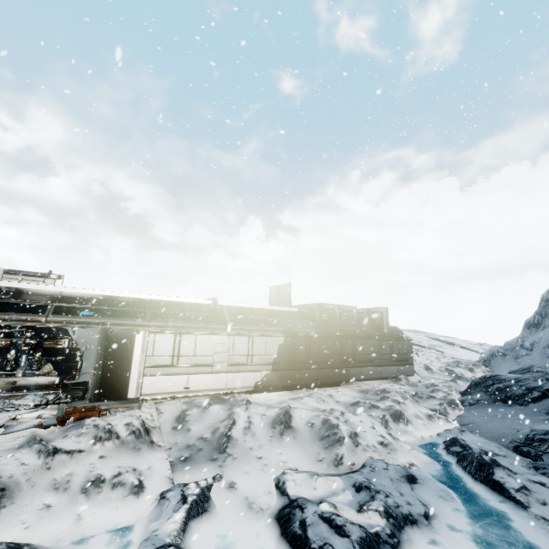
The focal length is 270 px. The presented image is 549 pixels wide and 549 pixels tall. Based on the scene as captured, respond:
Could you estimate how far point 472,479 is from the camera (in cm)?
808

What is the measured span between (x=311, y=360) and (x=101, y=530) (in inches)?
453

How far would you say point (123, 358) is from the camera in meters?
11.2

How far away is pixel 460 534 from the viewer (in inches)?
235

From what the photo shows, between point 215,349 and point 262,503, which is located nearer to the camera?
point 262,503

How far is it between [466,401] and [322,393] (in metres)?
8.06

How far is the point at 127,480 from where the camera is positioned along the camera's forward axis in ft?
21.6

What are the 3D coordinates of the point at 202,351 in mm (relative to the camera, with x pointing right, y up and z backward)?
(-3336, -3533, -12633)

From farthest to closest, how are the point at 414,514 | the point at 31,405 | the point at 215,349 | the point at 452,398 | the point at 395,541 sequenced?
the point at 452,398 > the point at 215,349 > the point at 31,405 > the point at 414,514 > the point at 395,541

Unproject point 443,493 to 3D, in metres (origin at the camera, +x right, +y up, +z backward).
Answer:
(4.46, -5.76, -7.22)

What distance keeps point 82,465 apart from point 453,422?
14682 millimetres

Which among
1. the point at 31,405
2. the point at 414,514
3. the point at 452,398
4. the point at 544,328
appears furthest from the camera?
the point at 544,328

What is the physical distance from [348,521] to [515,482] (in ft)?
18.3

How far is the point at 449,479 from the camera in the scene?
8438 mm

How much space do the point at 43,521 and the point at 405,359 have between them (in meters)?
19.9

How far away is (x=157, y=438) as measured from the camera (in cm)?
884

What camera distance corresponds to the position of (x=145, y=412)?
1023 cm

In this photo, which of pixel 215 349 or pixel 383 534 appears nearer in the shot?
pixel 383 534

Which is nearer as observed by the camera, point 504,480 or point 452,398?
point 504,480

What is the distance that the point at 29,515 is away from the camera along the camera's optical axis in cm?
552

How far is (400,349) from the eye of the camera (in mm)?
19547

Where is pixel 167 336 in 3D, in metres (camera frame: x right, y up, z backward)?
(-4.67, -2.72, -11.99)

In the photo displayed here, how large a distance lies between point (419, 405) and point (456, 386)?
660 cm
